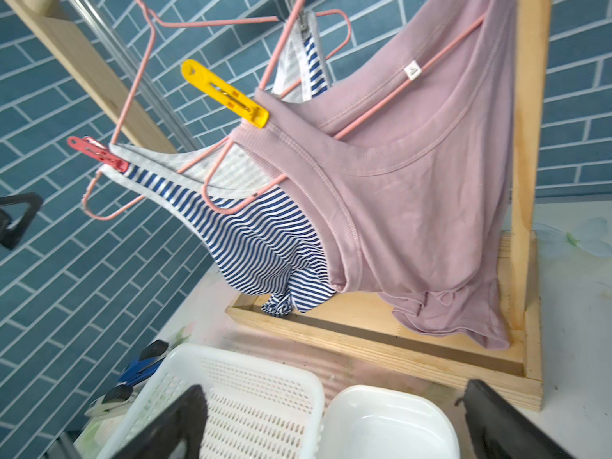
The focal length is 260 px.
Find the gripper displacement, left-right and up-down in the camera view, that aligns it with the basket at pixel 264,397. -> 0.113 m left, 0.333 m down
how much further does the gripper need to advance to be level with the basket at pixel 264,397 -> 0.229 m
